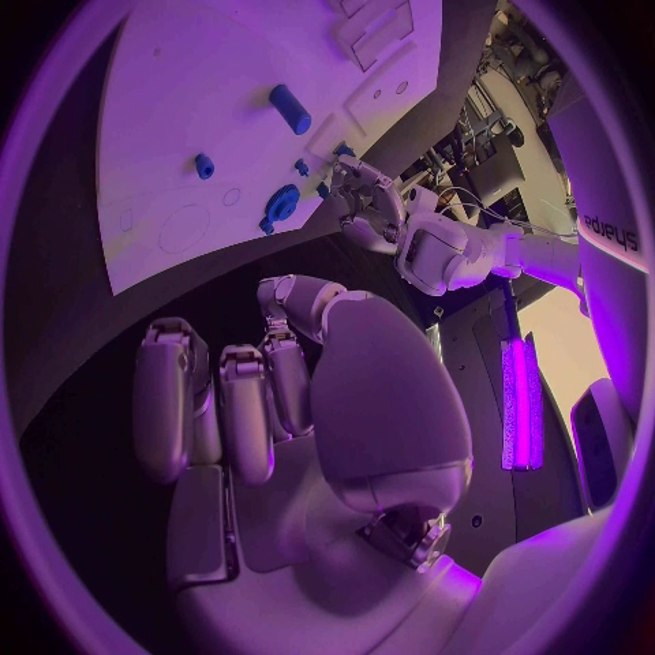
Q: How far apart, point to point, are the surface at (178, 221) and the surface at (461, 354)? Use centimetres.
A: Taking depth into account, the surface at (178, 221) and the surface at (461, 354) are 249.2 cm apart.
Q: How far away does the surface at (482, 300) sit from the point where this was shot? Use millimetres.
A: The depth of the surface at (482, 300) is 2067 mm.
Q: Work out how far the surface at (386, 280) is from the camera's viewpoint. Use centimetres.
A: From the viewpoint of this photo, the surface at (386, 280) is 229.1 cm away.
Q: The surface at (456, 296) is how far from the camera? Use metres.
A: The distance between the lens and the surface at (456, 296) is 2.330 m.
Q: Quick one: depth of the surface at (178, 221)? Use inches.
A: The camera sees the surface at (178, 221) at a depth of 5.7 in.
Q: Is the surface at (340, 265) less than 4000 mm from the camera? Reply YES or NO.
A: YES
